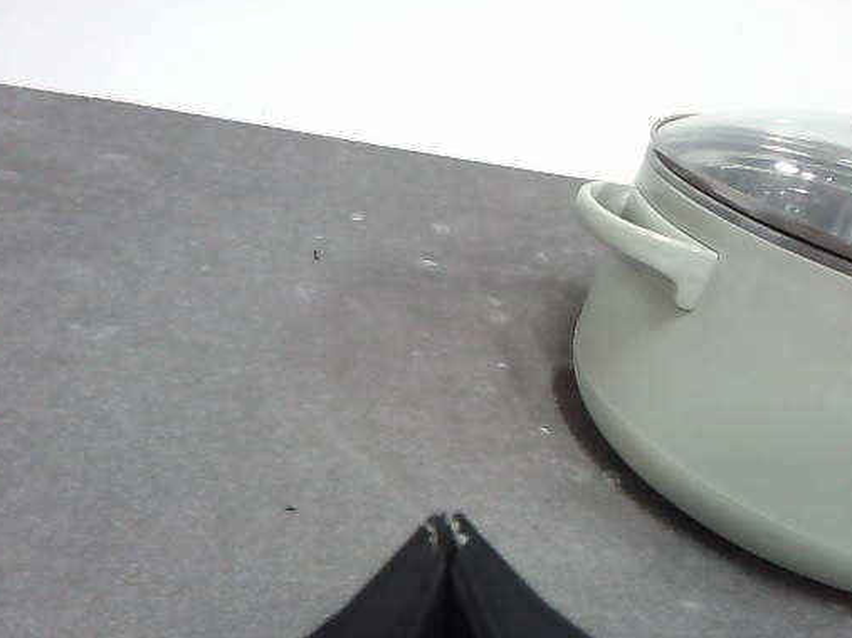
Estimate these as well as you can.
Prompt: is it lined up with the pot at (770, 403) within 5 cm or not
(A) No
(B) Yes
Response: (A)

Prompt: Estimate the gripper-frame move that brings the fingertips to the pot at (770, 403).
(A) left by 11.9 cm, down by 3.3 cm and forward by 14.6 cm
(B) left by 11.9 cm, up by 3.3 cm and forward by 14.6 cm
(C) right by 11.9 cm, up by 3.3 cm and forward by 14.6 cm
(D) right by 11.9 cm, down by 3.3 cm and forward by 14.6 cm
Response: (D)

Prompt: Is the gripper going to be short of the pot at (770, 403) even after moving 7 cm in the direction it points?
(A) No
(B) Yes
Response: (B)

